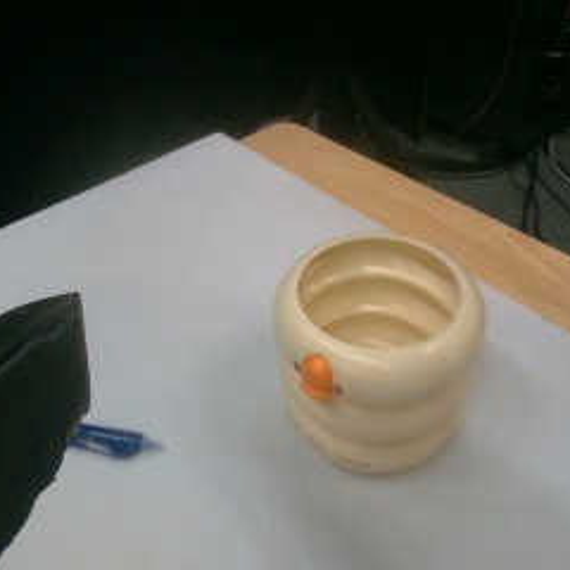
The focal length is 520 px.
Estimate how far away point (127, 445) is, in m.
0.300
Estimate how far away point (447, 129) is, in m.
1.538
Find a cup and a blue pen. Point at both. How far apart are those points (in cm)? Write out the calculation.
Cup: pixel (378, 298), depth ≈ 29.2 cm
Blue pen: pixel (112, 442), depth ≈ 30.2 cm
Gap in the image plane ≈ 17.6 cm
Depth gap = 30.2 - 29.2 = 1.0 cm
Total distance = √(gap in the image plane² + depth gap²) = √(17.6² + 1.0²) = 17.6 cm
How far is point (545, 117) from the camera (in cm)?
164.2
